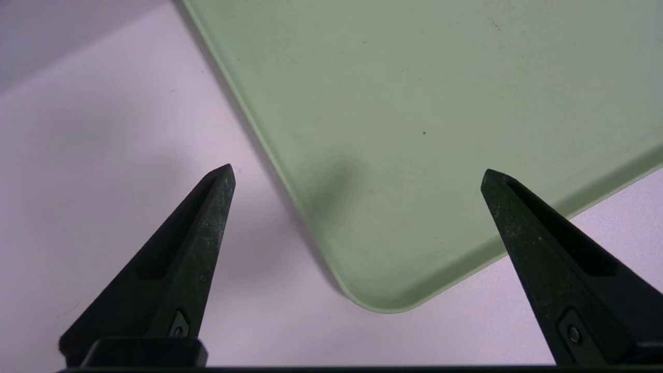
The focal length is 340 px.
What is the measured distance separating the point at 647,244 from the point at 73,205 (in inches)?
14.18

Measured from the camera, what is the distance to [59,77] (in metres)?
0.192

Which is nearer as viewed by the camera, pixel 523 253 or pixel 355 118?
pixel 523 253

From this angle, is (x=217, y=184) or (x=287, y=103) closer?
(x=217, y=184)

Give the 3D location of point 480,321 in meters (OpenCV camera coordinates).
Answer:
(0.095, 0.085, 0.212)

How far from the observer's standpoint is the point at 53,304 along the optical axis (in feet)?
0.644

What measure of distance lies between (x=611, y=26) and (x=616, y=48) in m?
0.014

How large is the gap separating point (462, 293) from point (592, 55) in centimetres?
17.1

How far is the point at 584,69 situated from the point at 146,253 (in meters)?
0.257

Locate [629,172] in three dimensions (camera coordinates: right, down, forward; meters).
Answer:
(0.190, -0.010, 0.210)

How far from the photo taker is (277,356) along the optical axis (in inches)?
8.07

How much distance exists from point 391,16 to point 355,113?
0.205 ft

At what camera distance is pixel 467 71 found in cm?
20.4

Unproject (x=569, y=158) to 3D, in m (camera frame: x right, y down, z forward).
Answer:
(0.151, -0.019, 0.210)

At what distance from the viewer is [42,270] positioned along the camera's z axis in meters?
0.195

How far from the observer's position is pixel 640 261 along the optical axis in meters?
0.216

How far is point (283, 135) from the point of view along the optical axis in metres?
0.199

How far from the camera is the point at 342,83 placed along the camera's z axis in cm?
20.0

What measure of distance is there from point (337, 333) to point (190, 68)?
18.3cm

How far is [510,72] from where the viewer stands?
205 millimetres

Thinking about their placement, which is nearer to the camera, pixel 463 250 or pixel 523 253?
pixel 523 253
